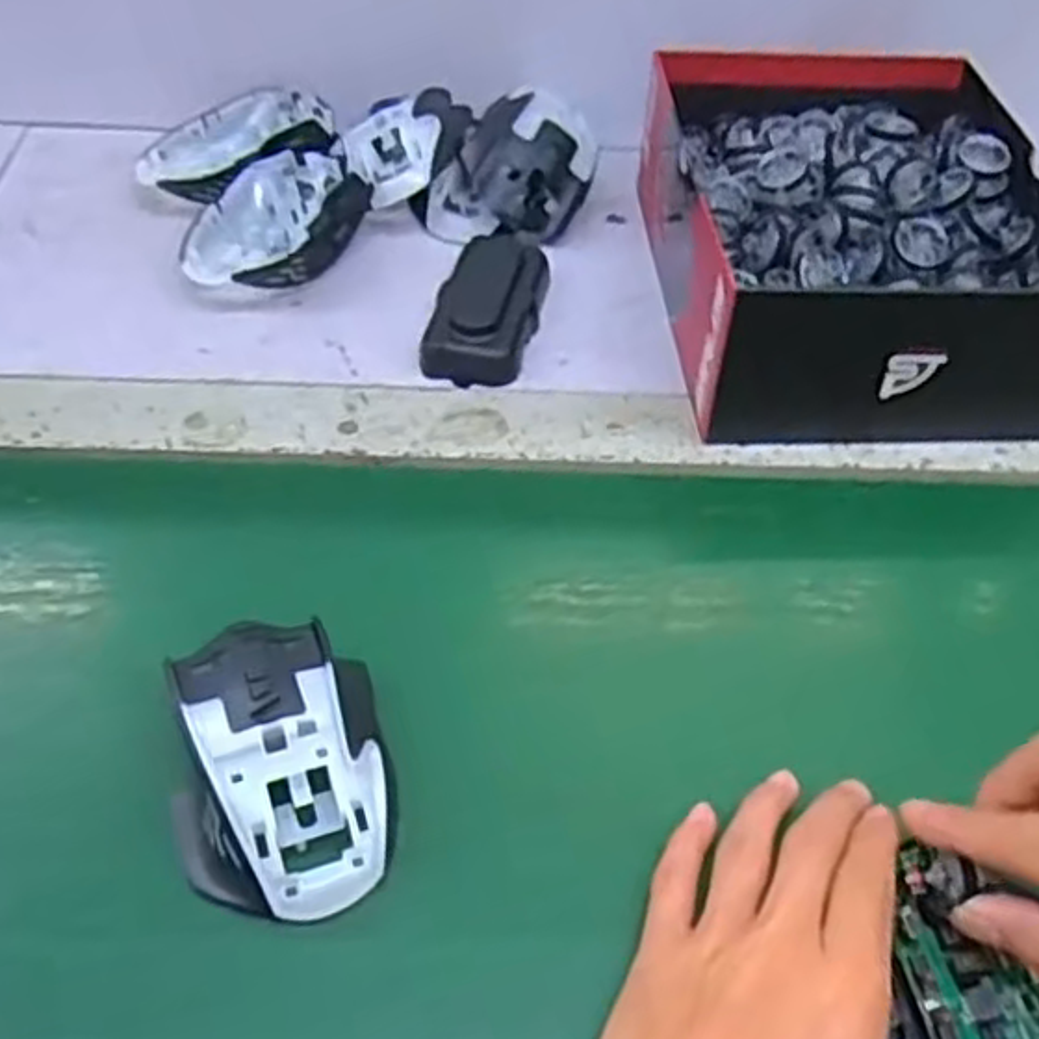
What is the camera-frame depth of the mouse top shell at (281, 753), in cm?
39.9
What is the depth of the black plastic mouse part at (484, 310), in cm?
59.2
